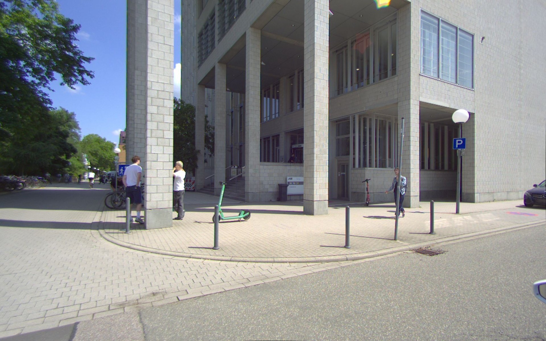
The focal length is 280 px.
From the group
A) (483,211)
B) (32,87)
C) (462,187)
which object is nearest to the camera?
(483,211)

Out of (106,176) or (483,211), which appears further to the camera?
(106,176)

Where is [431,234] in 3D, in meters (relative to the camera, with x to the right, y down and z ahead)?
(3.96, 1.50, 7.07)

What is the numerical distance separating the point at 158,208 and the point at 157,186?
57 cm

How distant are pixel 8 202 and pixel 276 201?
1211cm

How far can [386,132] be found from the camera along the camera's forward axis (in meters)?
16.4

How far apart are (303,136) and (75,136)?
8121cm

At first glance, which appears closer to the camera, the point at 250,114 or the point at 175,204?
the point at 175,204

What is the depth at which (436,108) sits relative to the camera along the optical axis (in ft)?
48.5

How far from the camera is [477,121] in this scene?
15.7 meters

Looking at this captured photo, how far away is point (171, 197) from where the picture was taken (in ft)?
26.1

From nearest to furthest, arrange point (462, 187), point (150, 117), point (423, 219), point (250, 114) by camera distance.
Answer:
point (150, 117) → point (423, 219) → point (250, 114) → point (462, 187)

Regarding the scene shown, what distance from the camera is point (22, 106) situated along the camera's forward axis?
1690cm

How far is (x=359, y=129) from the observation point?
15.7 m

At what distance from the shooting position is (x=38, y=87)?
71.4 ft

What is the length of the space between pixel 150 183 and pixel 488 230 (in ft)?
30.6

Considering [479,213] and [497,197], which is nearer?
[479,213]

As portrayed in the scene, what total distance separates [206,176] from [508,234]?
18.8 metres

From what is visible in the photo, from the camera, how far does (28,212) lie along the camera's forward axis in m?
9.83

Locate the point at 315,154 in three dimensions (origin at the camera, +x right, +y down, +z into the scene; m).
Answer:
(1.43, -0.62, 9.95)

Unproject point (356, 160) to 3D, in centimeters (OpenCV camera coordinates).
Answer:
(451, -62, 1554)

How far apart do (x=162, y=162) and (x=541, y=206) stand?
16658mm

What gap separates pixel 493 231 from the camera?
782 cm
